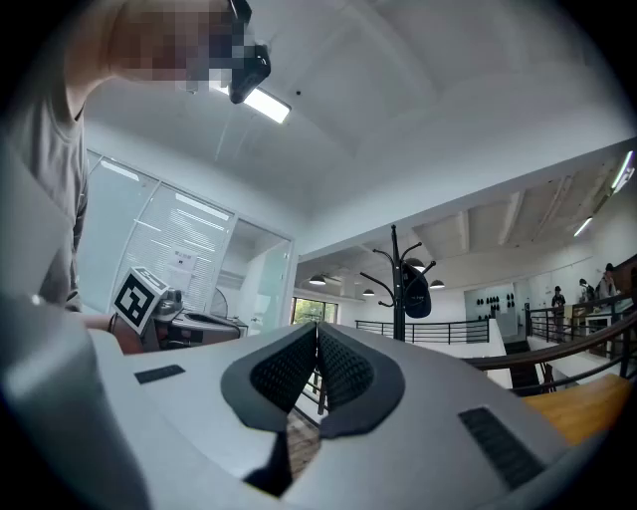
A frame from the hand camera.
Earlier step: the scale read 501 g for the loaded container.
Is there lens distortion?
Yes, the wide-angle lens bends straight lines and darkens the corners.
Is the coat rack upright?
Yes, the coat rack is standing upright.
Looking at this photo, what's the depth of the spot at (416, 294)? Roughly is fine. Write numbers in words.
sixty-five centimetres
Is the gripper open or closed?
The gripper looks closed or nearly closed, with its finger tips meeting.
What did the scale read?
501 g
